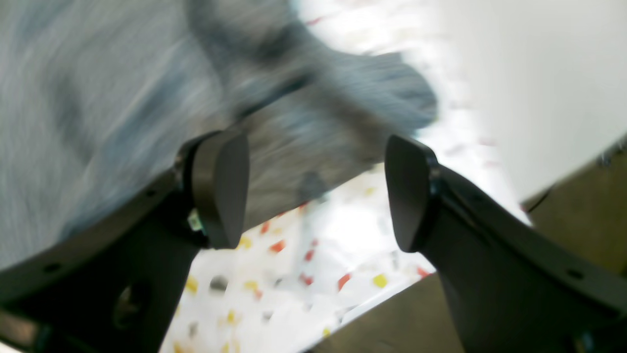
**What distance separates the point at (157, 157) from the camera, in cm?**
21.7 cm

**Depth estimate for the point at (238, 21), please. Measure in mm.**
212 mm

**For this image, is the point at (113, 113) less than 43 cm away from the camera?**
yes

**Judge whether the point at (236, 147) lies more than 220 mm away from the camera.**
no

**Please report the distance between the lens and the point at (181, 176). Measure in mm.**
77 mm

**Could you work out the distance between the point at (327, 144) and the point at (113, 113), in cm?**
17.4 cm

